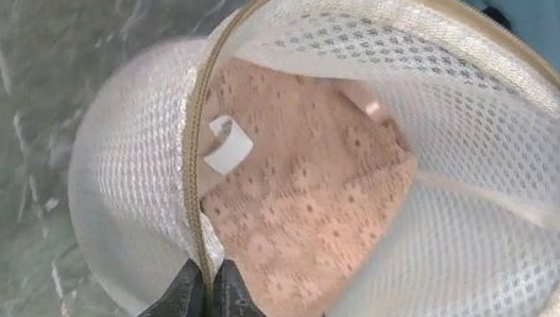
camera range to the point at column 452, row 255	22.7 cm.
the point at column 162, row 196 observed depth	15.5 cm.
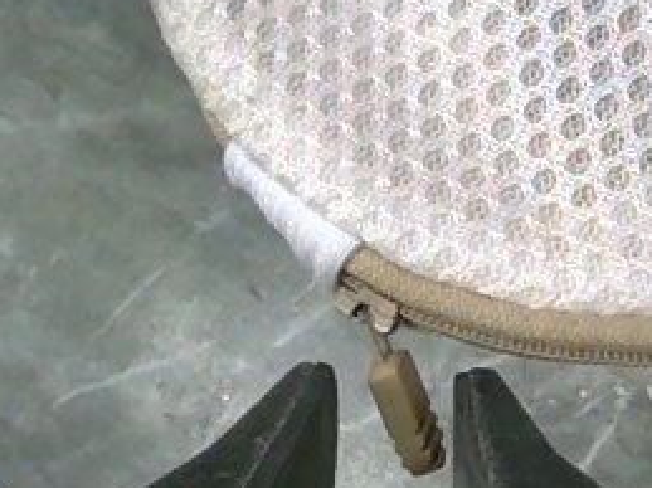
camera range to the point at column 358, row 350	26.8 cm.
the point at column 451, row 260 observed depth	13.8 cm.
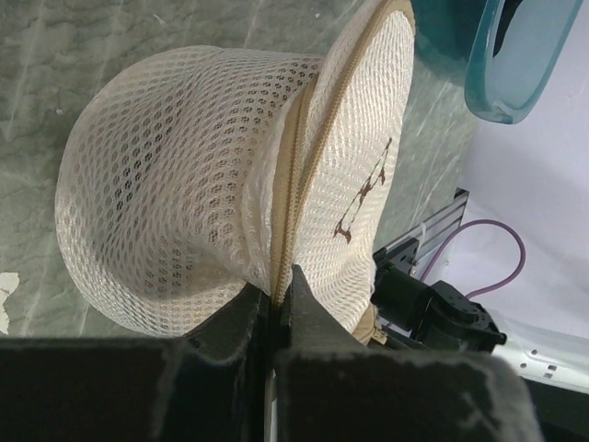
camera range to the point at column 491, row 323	41.6 cm.
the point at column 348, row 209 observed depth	16.4 cm.
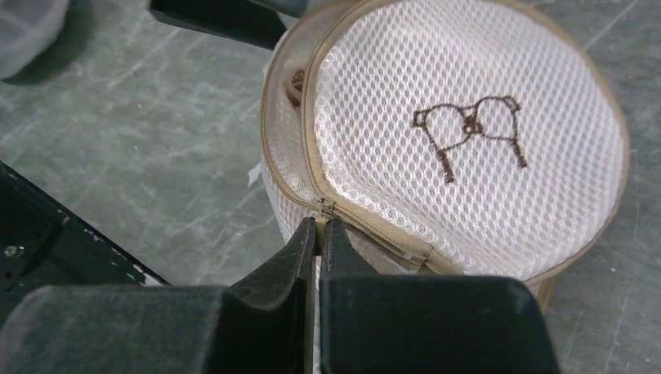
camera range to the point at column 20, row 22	34.1 cm.
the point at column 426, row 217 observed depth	15.3 cm.
